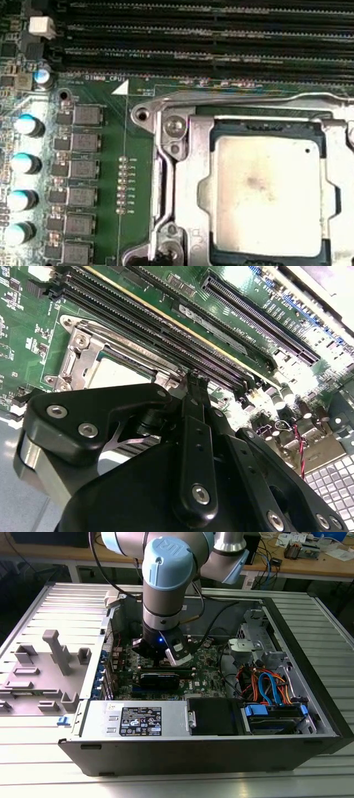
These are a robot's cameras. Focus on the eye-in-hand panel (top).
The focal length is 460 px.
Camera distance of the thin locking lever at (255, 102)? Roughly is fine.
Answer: 18 centimetres
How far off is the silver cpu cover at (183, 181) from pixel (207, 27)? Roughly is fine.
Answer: 6 centimetres
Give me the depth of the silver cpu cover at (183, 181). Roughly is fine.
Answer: 17 centimetres
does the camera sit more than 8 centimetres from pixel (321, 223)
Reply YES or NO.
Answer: YES
